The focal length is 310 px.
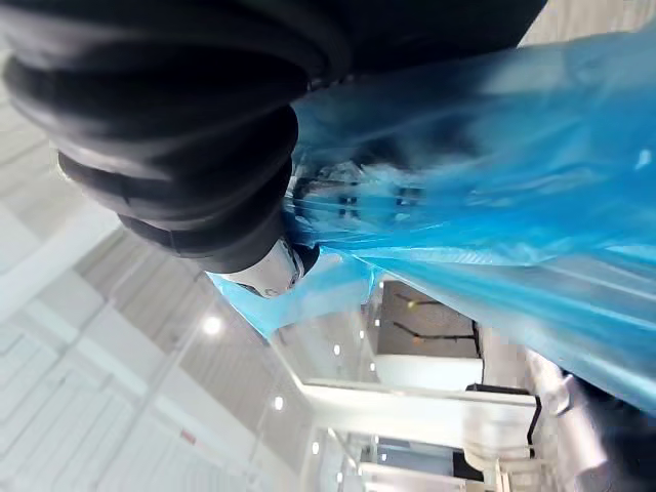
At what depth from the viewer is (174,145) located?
0.056 m

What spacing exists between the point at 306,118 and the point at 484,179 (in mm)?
56

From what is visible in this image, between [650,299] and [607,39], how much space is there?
77 millimetres

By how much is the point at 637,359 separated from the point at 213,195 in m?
0.135

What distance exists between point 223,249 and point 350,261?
0.089m

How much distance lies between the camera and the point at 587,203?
87 millimetres

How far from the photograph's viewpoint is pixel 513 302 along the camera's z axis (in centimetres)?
10.5

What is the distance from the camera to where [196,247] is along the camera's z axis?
8.2 centimetres

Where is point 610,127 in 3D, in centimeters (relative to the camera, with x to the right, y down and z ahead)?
(8.0, -3.5, 8.4)

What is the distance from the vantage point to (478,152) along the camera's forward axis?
8.8 cm

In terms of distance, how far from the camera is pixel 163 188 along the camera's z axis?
64 mm

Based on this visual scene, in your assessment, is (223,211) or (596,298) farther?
(596,298)

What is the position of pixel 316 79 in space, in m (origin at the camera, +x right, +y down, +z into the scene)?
(-0.001, -0.040, 0.071)

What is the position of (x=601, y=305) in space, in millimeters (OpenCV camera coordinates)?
(90, 16, 99)

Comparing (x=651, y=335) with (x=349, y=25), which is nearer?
(x=349, y=25)

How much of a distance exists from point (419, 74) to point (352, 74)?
20 millimetres

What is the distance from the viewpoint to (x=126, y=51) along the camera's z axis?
0.044 m

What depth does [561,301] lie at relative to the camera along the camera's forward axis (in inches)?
4.02

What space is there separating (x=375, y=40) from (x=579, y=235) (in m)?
0.080

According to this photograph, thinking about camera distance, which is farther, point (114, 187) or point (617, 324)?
point (617, 324)

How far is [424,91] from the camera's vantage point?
8.7 cm
